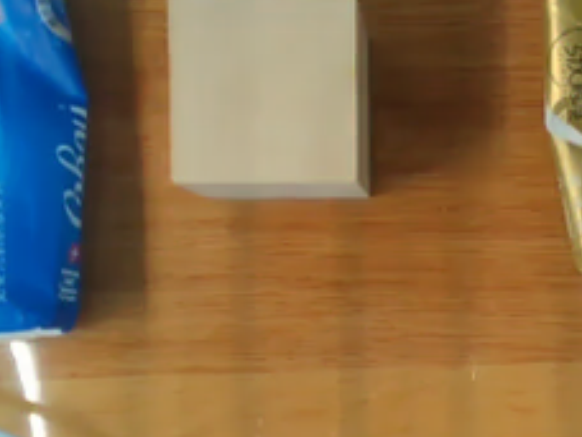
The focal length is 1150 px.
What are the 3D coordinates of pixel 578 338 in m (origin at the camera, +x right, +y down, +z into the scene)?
(0.103, 0.043, 0.407)

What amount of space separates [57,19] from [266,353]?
134 millimetres

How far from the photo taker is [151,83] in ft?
1.428

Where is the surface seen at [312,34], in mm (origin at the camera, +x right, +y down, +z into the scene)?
(7, -57, 369)

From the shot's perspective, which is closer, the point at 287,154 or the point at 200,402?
the point at 287,154

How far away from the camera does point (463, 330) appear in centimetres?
41.3

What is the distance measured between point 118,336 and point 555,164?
0.558ft

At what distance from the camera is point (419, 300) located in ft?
1.365

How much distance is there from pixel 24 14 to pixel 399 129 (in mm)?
131

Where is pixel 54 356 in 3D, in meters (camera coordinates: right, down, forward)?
(-0.084, 0.050, 0.432)

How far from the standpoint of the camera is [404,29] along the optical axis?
0.424 meters

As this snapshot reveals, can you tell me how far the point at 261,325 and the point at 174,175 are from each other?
0.077m

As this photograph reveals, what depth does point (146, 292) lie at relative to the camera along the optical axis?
430mm

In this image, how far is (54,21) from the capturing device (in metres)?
0.410

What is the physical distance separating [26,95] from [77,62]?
0.022 meters

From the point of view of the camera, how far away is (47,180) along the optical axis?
403mm

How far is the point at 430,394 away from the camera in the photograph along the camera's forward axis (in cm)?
41.3

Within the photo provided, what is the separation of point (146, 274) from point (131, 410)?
49 mm

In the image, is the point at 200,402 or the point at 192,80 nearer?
the point at 192,80

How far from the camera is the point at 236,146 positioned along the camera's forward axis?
0.370 meters

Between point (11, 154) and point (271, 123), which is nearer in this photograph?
point (271, 123)
